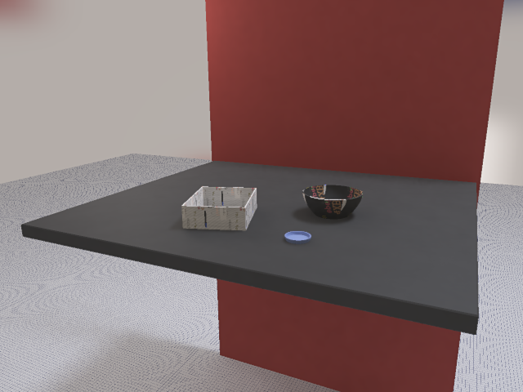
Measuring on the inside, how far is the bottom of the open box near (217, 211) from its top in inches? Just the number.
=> 1.8
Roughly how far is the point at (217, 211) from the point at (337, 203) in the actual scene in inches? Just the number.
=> 9.8
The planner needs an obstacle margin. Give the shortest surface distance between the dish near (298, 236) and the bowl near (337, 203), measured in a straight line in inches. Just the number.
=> 3.8
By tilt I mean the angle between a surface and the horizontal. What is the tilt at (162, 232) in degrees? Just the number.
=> 0
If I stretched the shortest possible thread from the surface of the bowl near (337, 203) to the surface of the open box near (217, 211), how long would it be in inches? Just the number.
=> 4.3
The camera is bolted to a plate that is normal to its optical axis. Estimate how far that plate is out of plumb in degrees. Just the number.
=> 15
